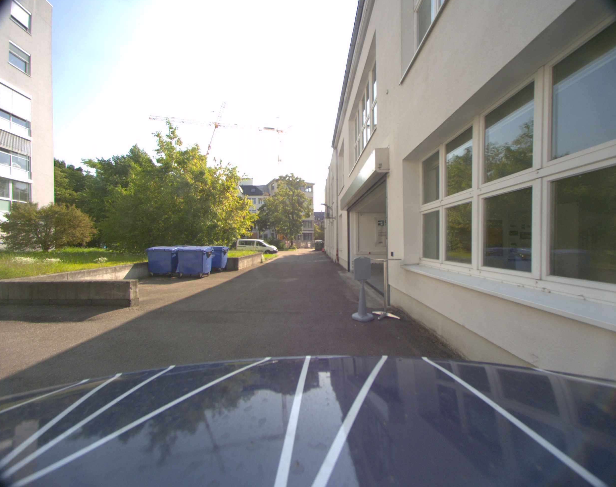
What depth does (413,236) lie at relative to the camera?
14.4 ft

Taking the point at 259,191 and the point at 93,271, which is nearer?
the point at 93,271

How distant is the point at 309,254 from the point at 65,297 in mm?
22791

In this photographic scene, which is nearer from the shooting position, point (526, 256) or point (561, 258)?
point (561, 258)

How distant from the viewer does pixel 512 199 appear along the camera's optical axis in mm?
2308

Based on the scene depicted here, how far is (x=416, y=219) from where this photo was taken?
440 cm

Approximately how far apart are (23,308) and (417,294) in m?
8.36

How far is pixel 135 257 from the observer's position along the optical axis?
13424 millimetres

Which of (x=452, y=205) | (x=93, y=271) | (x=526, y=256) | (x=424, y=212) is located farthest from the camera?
(x=93, y=271)

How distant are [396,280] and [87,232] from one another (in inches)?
794

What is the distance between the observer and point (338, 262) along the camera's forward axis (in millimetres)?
16091

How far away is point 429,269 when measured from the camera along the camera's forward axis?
4.10 metres

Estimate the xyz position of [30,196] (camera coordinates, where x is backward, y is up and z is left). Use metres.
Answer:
(-16.50, 3.40, 20.11)

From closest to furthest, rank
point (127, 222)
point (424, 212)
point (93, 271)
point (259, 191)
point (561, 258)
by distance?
point (561, 258) < point (424, 212) < point (93, 271) < point (127, 222) < point (259, 191)

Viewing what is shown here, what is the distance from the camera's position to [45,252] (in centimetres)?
1387

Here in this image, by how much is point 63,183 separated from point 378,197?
129 feet

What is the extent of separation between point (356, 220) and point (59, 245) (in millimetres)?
17154

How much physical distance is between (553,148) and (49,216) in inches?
825

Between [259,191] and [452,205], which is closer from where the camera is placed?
[452,205]

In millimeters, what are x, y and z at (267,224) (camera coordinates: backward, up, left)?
(-43452, 3684, 7757)

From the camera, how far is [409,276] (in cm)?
432

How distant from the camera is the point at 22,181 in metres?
15.8

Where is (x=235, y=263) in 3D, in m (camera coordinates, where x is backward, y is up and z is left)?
(-12.21, -1.09, 3.89)
